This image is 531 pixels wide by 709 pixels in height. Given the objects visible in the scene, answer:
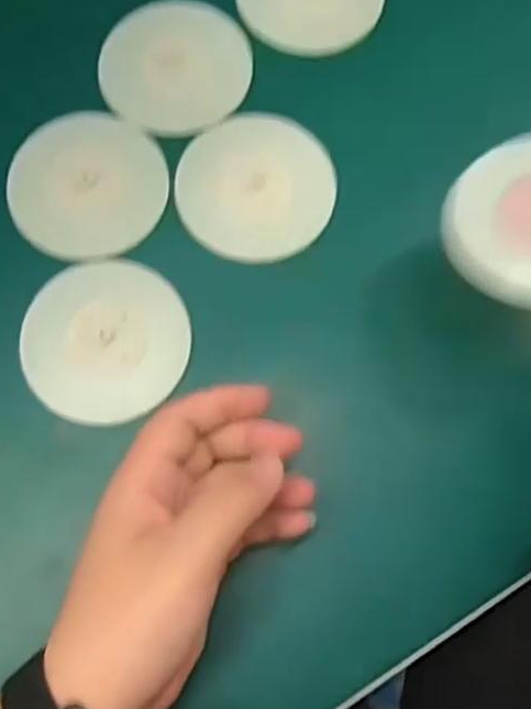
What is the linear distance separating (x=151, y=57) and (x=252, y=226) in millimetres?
118

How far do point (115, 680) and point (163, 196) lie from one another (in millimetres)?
248

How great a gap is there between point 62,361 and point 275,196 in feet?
0.480

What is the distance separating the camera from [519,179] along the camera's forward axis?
0.316m

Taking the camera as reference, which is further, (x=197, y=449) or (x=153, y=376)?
(x=153, y=376)

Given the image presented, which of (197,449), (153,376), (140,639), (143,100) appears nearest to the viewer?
(140,639)

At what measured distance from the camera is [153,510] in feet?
0.899

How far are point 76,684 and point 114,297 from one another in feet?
0.611

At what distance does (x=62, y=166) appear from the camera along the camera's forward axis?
1.241 feet

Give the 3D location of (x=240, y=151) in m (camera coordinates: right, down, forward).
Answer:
(-0.015, -0.113, 0.397)

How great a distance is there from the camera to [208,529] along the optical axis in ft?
0.854

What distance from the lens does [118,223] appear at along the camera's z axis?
1.236 feet

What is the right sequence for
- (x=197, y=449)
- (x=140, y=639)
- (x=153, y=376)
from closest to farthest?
(x=140, y=639)
(x=197, y=449)
(x=153, y=376)

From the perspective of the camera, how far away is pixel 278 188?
15.47 inches

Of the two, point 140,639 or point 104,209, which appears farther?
point 104,209

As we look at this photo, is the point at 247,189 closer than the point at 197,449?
No

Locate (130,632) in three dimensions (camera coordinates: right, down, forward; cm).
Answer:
(-5.0, 10.2, 25.2)

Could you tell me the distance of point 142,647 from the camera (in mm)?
251

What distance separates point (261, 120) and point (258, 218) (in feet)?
0.202

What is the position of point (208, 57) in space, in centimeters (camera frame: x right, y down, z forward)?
(-3.3, -17.0, 41.2)

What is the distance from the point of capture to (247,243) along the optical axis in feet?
1.248

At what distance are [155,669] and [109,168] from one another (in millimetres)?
259

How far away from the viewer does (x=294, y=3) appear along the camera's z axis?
0.432 meters
